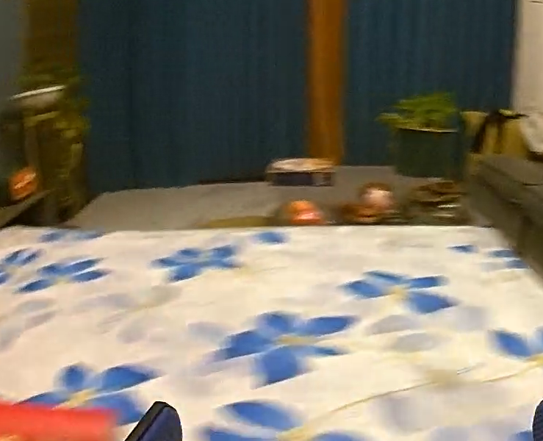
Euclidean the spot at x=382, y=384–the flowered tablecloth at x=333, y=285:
15.7 cm
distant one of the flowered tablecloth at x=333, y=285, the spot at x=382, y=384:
the flowered tablecloth at x=333, y=285
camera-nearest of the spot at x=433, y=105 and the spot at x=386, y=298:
the spot at x=386, y=298
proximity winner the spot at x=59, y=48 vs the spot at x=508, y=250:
the spot at x=508, y=250
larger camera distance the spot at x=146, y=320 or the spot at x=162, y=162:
the spot at x=162, y=162
